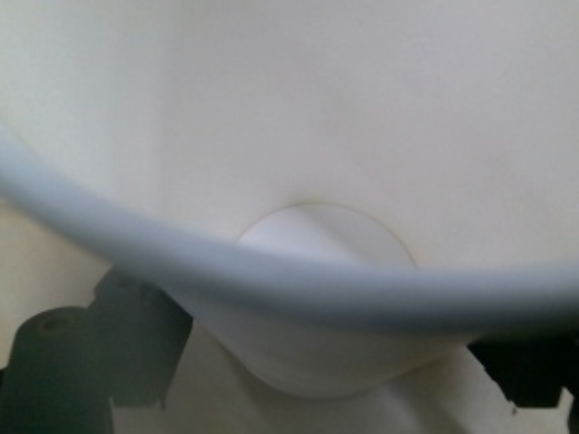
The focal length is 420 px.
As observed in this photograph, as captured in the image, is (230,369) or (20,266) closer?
(230,369)

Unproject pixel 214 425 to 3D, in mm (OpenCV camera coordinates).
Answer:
(-19, 53, 105)

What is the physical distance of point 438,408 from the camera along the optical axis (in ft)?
0.359

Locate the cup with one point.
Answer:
(310, 102)

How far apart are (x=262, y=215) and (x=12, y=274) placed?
0.085 meters

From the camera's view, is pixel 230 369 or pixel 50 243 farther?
pixel 50 243

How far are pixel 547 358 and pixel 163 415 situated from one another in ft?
0.262

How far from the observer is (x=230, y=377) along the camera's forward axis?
96 millimetres

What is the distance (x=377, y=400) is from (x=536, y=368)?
38 millimetres

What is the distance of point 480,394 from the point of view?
10.4 centimetres

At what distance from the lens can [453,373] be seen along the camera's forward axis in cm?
9.7

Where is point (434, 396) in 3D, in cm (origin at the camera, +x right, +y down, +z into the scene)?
(3.8, 4.6, 10.8)

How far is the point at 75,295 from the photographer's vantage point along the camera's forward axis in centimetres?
12.7

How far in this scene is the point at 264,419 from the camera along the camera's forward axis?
96 mm

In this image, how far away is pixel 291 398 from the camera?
92mm

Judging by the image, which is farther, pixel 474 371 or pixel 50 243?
pixel 50 243

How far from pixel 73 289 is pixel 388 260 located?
3.77 inches

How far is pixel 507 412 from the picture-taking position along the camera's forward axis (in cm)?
10.0
